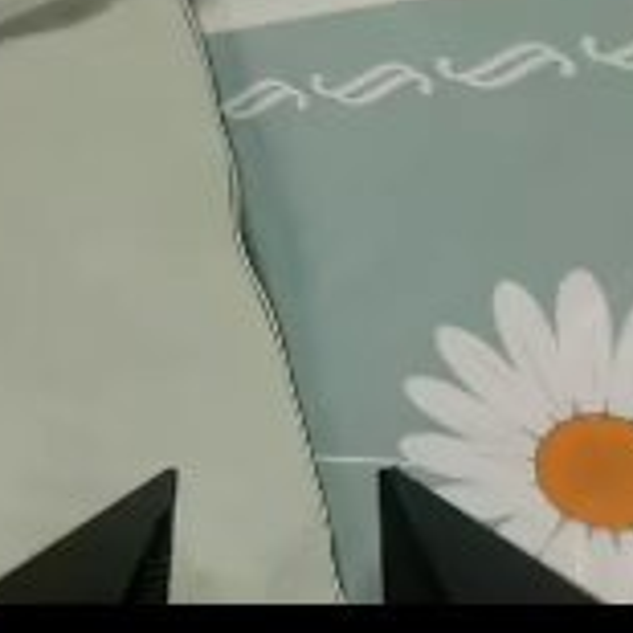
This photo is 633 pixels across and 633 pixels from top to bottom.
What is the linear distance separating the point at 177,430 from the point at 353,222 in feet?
0.349

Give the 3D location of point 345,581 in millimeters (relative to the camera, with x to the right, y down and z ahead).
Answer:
(10, 96, 339)

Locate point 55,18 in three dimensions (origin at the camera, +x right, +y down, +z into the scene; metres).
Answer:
(-0.078, -0.089, 0.275)

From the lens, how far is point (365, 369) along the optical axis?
297 mm

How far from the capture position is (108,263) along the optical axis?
307mm

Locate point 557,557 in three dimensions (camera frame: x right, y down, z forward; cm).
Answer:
(7.6, 7.6, 30.1)

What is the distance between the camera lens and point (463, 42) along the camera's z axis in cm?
24.2

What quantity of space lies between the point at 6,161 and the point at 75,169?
2.7 cm

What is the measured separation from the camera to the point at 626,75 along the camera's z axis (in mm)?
233

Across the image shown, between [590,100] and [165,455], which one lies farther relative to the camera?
[165,455]

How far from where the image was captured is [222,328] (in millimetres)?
306

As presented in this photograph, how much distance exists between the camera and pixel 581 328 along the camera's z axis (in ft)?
0.873

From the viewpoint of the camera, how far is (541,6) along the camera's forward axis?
233mm

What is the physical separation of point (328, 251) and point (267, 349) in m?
0.043

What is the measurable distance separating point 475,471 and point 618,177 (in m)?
0.105

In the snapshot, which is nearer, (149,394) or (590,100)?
(590,100)

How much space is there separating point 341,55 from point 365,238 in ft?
0.176

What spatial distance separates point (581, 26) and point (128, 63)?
127 mm

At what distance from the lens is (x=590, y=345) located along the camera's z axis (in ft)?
0.878

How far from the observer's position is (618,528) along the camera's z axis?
290 mm
